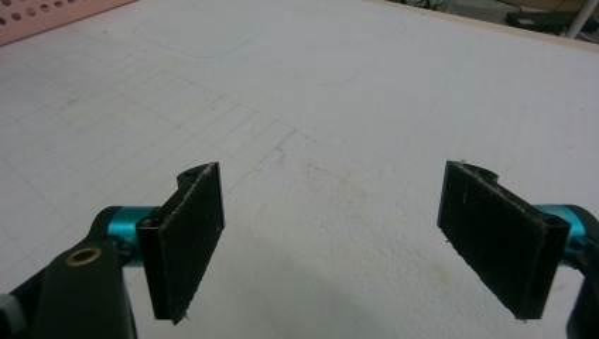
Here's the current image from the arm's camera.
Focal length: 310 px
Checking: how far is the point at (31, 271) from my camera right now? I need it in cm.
approx. 16.0 cm

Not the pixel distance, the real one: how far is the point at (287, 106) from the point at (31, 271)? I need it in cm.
approx. 19.1 cm

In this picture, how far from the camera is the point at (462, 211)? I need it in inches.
approx. 3.6 in

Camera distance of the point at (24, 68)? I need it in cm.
approx. 30.6 cm

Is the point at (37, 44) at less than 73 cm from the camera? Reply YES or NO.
YES

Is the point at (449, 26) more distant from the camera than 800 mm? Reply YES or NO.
NO

